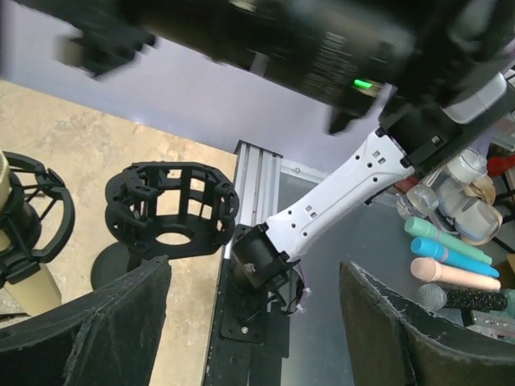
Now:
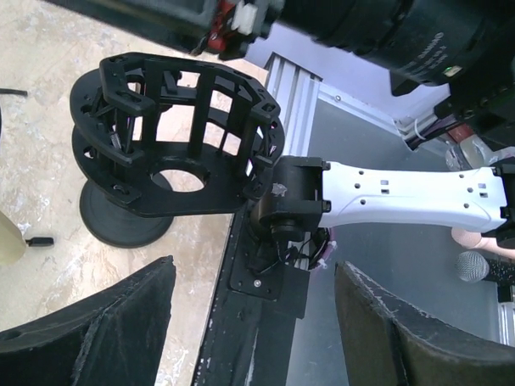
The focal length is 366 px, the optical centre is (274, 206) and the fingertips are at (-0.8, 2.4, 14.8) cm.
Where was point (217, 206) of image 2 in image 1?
[201, 251]
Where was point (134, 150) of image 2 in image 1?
[147, 219]
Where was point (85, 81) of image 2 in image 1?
[112, 181]
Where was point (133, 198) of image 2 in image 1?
[147, 249]
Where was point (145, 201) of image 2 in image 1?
[154, 251]
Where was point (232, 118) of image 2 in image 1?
[205, 194]
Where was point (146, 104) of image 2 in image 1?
[152, 192]
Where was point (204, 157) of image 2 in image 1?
[189, 222]
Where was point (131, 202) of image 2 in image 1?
[146, 251]
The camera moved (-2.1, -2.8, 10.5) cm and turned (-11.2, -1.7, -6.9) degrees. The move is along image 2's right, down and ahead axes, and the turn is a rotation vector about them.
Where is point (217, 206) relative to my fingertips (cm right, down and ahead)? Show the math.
Match in image 1: (201, 251)
Lens distortion: small
Corrected for the turn = (201, 251) rotated by (11.2, 1.7, 6.9) degrees = (212, 171)
Shift in y = 171 - 206 = -35 px
Pixels from centre = 171 - 206 = -35 px
Depth = (focal length * move down - pixels from centre * move ahead) / shift = (366 * (-2.8) - (-35) * 10.5) / (-35) = (-1024.8 - (-367.5)) / (-35) = -657.3 / (-35) = 18.8 cm
Right of the camera = (x - centre x) * depth / focal length = (217 - 274) * 18.8 / 366 = -2.9 cm
Down from the camera = (y - centre y) * depth / focal length = (206 - 206) * 18.8 / 366 = 0.0 cm
From the fingertips = (right, down, depth) - fingertips = (-2.9, 0.0, 18.8) - (-0.8, 2.4, 14.8) = (-2.1, -2.4, 4.0) cm
Between the fingers? no
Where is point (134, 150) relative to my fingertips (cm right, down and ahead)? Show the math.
Match in image 1: (147, 219)
Lens distortion: small
Corrected for the turn = (147, 219) rotated by (11.2, 1.7, 6.9) degrees = (161, 132)
Shift in x = 161 - 134 = 27 px
Pixels from centre = 161 - 274 = -113 px
Depth = (focal length * move right - pixels from centre * move ahead) / shift = (366 * (-2.1) - (-113) * 10.5) / 27 = (-768.6 - (-1186.5)) / 27 = 417.9 / 27 = 15.5 cm
Right of the camera = (x - centre x) * depth / focal length = (134 - 274) * 15.5 / 366 = -5.9 cm
Down from the camera = (y - centre y) * depth / focal length = (150 - 206) * 15.5 / 366 = -2.4 cm
From the fingertips = (right, down, depth) - fingertips = (-5.9, -2.4, 15.5) - (-0.8, 2.4, 14.8) = (-5.1, -4.8, 0.7) cm
Between the fingers? no
